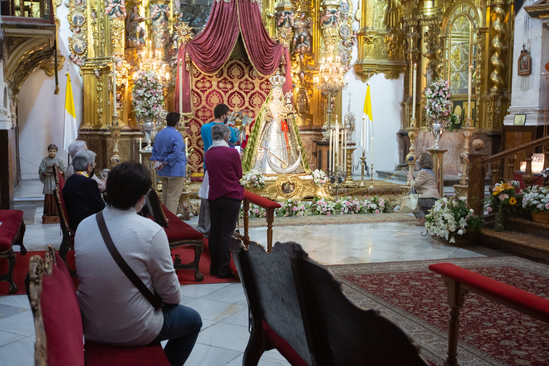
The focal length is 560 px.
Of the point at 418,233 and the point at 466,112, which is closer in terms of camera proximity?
the point at 418,233

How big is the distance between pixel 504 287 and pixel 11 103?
417 inches

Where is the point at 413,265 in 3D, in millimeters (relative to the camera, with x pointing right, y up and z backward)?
(1464, -872, -5898)

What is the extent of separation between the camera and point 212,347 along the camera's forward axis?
3770 millimetres

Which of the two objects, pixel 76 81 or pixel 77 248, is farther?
pixel 76 81

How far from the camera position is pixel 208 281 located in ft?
17.4

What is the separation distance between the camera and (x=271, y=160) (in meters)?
9.59

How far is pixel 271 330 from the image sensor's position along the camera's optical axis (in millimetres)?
2850

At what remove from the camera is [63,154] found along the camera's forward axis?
12445mm

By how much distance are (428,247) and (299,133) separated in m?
3.78

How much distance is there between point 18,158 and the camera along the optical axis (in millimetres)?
12219

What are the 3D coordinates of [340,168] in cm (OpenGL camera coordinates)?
(135, 30, -1154)

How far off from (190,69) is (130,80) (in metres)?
1.29

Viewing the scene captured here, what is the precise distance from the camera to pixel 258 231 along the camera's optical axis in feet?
25.1

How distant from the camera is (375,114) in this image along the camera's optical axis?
14500 millimetres

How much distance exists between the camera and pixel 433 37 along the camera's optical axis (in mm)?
13859

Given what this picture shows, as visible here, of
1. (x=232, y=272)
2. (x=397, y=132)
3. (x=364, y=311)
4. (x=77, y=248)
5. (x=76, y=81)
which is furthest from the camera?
(x=397, y=132)

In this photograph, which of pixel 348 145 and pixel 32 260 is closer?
pixel 32 260

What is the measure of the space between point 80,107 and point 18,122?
1.39 metres

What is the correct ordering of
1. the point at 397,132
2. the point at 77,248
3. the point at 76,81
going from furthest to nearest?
the point at 397,132 > the point at 76,81 > the point at 77,248

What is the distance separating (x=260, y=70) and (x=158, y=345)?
10.2 metres

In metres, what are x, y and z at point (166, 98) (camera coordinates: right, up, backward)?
(-2.36, 1.85, -12.23)

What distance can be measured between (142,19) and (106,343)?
10500 millimetres
